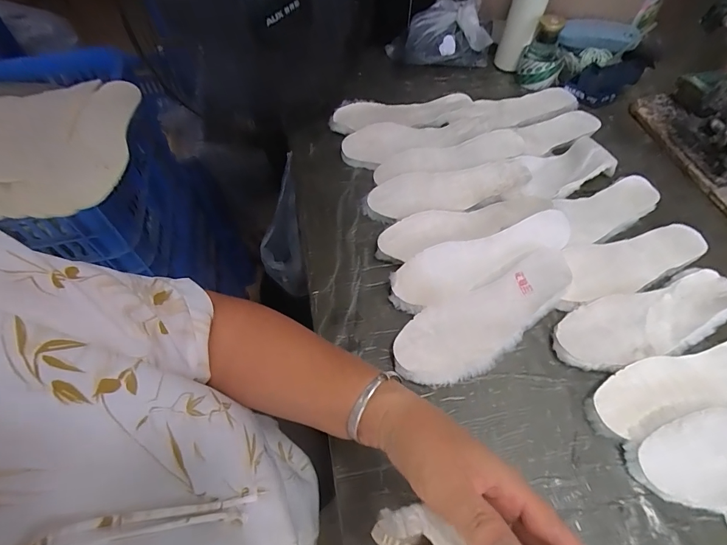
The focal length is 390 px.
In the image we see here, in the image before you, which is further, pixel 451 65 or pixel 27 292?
pixel 451 65

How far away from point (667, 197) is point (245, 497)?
74.9cm

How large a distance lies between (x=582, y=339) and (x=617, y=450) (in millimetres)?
127

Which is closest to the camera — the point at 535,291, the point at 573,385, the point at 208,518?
the point at 208,518

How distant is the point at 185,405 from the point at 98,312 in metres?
0.08

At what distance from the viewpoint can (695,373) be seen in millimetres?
463

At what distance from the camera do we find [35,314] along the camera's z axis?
0.685 feet

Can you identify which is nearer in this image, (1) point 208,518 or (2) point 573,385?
(1) point 208,518

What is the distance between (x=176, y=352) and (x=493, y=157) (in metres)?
0.57

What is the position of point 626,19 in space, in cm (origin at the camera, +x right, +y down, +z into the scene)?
(52.3, -50.4, 78.3)

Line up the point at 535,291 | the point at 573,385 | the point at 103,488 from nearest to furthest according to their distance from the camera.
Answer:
the point at 103,488 < the point at 573,385 < the point at 535,291

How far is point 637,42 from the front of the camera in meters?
0.78

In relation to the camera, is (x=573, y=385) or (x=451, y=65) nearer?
(x=573, y=385)

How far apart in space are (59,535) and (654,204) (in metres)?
0.78

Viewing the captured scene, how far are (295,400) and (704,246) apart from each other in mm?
628

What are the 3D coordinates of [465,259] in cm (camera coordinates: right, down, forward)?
(14.3, -1.8, 55.2)

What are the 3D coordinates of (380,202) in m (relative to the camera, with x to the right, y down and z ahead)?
(0.027, -0.111, 0.628)

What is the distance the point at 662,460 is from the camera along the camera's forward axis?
40.6 centimetres

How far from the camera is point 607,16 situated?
0.78m

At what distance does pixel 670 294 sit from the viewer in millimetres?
527

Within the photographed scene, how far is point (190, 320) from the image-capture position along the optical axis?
1.034ft

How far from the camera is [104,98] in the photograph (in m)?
0.63

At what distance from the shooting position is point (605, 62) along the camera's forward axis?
80.5 cm
